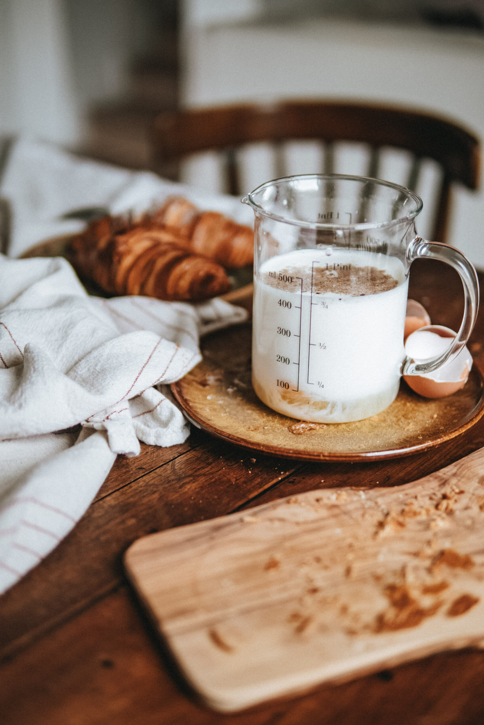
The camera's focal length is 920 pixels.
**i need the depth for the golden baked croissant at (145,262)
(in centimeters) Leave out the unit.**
68.2

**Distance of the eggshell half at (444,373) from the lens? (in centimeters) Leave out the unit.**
54.0

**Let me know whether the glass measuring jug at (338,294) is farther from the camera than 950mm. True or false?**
False

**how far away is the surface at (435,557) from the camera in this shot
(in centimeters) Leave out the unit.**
44.0

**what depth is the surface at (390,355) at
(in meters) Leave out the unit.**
0.522

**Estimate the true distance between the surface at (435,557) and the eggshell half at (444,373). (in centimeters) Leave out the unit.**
13.4

